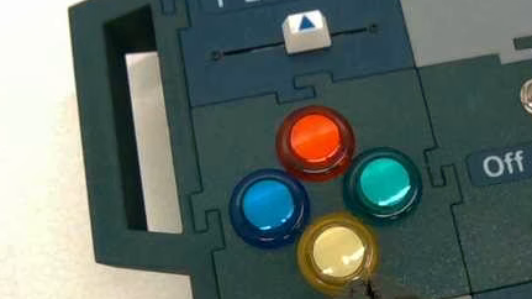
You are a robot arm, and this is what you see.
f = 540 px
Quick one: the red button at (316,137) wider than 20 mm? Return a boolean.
true

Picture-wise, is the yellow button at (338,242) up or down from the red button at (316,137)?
down

